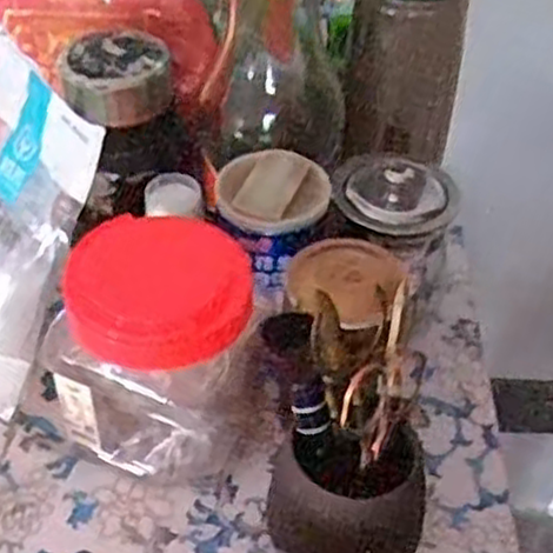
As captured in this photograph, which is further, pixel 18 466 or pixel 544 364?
pixel 544 364

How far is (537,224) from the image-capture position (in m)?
0.868

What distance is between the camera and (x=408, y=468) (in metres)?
0.444

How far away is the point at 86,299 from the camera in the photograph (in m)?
0.436

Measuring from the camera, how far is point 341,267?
18.86 inches

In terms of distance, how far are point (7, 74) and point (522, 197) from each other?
1.637 feet

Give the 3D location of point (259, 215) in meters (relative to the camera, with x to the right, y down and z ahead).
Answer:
(-0.010, -0.034, 0.503)

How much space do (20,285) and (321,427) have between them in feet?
0.641

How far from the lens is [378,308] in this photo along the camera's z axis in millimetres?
455

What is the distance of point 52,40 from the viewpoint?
61.5 cm

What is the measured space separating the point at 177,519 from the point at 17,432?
0.116m

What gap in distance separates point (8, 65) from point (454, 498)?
1.184ft

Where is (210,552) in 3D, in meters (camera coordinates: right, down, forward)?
(-0.036, 0.151, 0.484)

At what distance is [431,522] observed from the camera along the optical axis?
1.652ft

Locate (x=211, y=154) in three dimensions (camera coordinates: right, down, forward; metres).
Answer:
(-0.041, -0.076, 0.560)

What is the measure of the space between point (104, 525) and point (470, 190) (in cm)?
49.4

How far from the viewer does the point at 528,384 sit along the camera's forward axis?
987mm

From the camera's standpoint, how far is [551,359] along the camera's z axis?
975mm

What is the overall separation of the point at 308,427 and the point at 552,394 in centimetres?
62.3

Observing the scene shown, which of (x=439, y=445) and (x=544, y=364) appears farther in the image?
(x=544, y=364)
